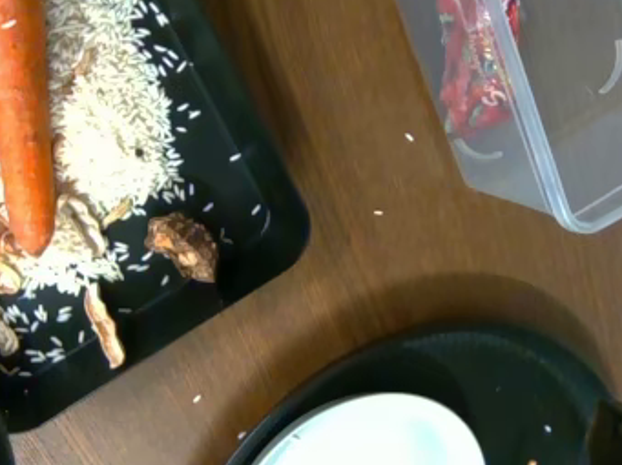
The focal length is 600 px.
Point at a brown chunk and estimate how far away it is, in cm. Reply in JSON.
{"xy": [181, 241], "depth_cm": 30.7}
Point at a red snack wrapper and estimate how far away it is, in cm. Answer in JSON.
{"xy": [473, 95], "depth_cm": 31.5}
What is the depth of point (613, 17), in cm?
39.8
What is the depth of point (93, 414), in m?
0.327
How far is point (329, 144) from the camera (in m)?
0.346
